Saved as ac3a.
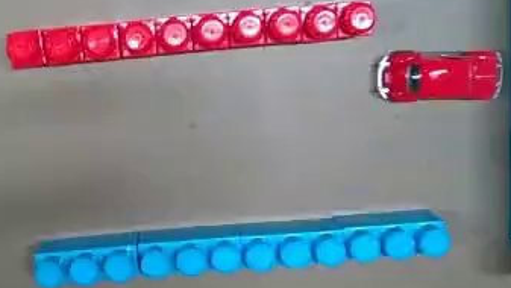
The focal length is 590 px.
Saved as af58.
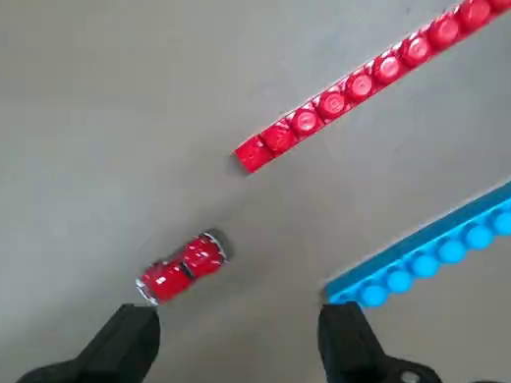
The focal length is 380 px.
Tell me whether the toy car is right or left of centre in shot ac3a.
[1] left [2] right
[2] right

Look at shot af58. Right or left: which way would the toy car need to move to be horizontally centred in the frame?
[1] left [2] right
[2] right

